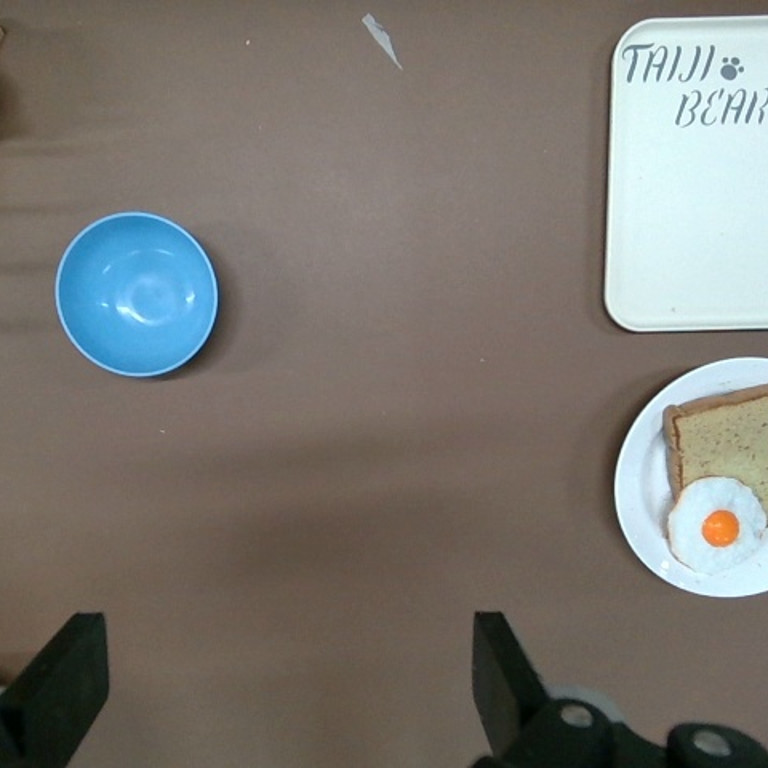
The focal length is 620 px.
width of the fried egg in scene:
3.2 inches
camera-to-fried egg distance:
21.6 inches
